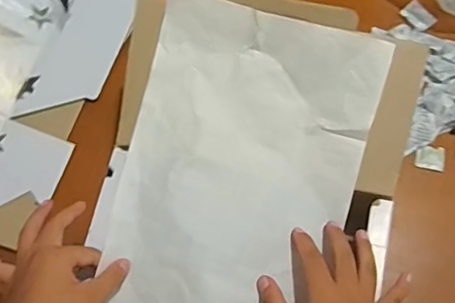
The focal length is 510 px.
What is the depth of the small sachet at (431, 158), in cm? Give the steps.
Opposite edges: (414, 158), (445, 158)
Physical size ~ 3.7 cm
Size in the image = 445 - 414 = 31 px
Distance from the camera = focal length * physical size / size in the image = 510 * 3.7 / 31 = 60.9 cm
